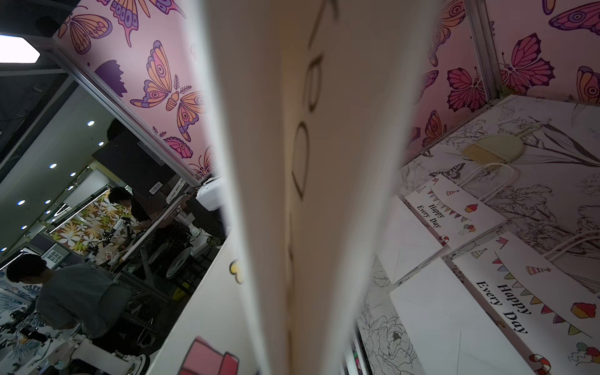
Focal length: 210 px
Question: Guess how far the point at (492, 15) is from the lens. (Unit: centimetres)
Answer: 59.6 centimetres.

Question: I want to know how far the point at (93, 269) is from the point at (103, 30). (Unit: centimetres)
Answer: 237.9 centimetres.

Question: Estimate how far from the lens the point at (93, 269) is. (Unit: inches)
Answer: 81.3 inches.

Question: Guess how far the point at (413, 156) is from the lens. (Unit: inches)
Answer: 31.0 inches.

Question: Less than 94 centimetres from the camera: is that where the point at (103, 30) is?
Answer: Yes.

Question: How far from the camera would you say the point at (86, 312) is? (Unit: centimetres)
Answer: 186.3 centimetres.

